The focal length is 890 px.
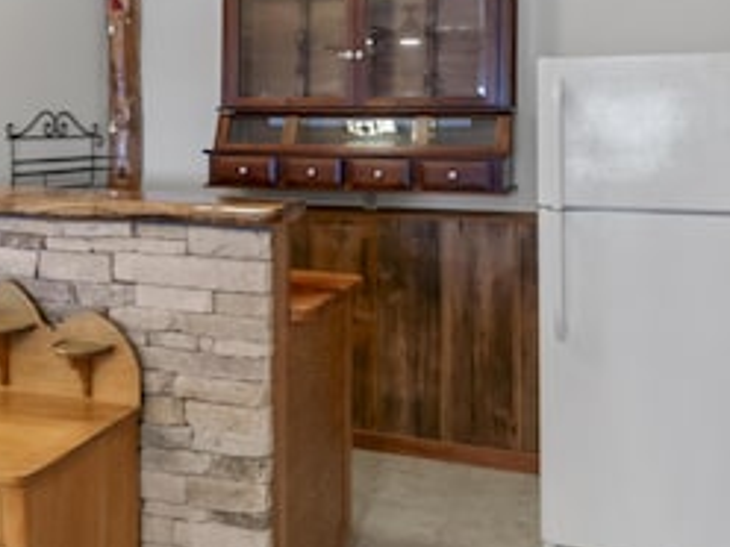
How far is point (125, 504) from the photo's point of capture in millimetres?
2329

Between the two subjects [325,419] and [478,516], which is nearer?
[325,419]

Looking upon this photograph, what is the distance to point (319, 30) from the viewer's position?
12.4 feet

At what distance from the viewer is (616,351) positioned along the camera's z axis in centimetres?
296

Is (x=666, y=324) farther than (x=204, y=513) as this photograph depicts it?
Yes

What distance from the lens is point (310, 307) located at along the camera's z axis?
8.32 ft

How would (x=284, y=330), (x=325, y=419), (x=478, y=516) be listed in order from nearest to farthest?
(x=284, y=330), (x=325, y=419), (x=478, y=516)

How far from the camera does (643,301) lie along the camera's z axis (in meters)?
2.91

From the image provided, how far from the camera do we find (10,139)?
11.6 feet

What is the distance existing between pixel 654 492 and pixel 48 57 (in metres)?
2.93

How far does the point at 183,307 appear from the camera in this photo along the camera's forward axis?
2.28m

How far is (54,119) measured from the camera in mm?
3866

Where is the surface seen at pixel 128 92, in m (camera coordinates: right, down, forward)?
(-1.17, -0.89, 4.22)

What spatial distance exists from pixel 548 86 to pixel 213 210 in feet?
4.14

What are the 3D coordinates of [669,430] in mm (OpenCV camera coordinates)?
(928, 469, 2951)

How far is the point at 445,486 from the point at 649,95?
70.9 inches

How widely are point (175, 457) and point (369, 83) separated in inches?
74.5

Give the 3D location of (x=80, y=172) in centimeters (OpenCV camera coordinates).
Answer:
(-136, -49, 411)

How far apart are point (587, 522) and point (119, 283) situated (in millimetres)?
1728

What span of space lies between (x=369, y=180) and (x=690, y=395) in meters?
1.46

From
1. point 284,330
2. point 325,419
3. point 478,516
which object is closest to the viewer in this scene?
point 284,330

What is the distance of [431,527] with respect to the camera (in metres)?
3.42

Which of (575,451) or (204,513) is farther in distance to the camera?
(575,451)
